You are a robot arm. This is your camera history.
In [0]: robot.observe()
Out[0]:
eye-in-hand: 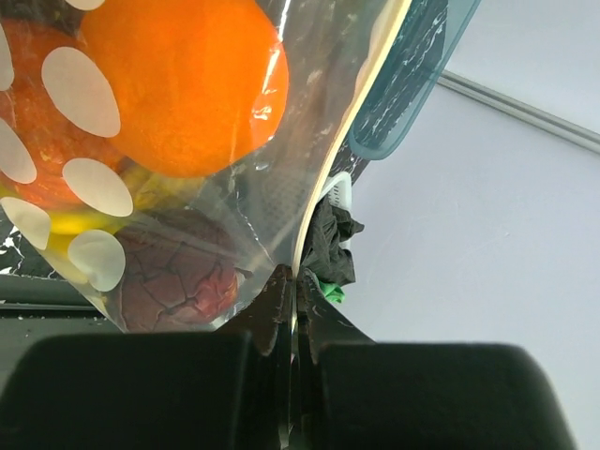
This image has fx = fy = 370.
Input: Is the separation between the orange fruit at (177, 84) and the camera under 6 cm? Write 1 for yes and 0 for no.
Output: 0
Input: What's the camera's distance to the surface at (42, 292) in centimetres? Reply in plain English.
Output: Somewhere near 35.1 cm.
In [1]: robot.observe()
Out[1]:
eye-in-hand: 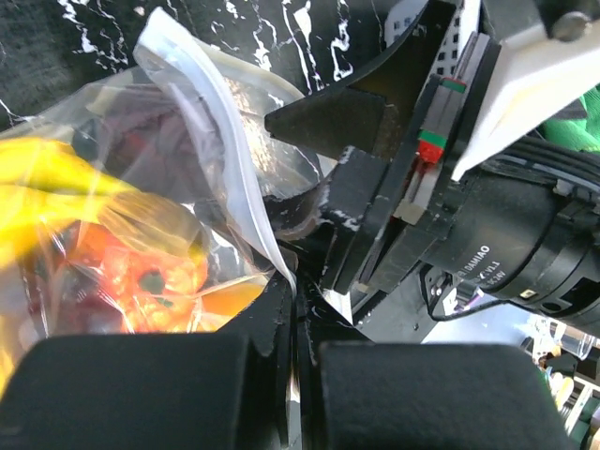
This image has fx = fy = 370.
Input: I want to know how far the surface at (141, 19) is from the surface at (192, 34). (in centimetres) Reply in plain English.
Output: The distance is about 3.1 cm.
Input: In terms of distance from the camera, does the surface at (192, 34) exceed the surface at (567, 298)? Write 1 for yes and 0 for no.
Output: 1
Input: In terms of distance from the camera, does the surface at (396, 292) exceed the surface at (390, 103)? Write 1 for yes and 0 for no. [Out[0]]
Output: 1
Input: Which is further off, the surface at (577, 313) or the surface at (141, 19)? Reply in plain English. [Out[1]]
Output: It's the surface at (141, 19).
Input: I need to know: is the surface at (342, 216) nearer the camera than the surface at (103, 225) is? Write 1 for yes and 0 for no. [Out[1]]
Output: 1
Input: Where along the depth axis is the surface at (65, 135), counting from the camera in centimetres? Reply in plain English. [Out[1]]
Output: Roughly 20.0 cm.
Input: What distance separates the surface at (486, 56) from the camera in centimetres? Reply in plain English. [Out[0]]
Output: That's 76.4 cm.
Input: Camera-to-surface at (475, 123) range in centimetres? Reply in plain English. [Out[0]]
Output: About 84.6 cm from the camera.
